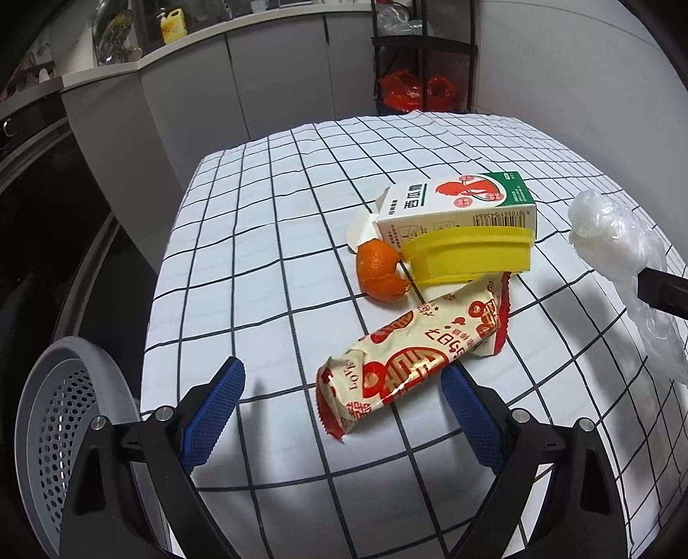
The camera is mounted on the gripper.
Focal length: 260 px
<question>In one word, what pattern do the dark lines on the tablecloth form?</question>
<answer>Grid</answer>
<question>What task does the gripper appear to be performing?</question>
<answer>Picking up a wrapped packet</answer>
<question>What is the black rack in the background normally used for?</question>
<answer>It is normally used for storing household items on its shelves.</answer>
<question>How long is the thing at pixel (380, 269), measured along its longest visible side (m)? Digits only.</question>
<answer>0.039</answer>
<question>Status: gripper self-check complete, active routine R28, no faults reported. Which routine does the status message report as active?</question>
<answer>Routine R28</answer>
<question>Need depth of the wrapper at pixel (409, 353) from the camera. Report lengths in m. Digits only.</question>
<answer>0.101</answer>
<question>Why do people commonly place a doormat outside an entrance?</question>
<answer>A doormat allows people to wipe dirt and moisture from their shoes before entering.</answer>
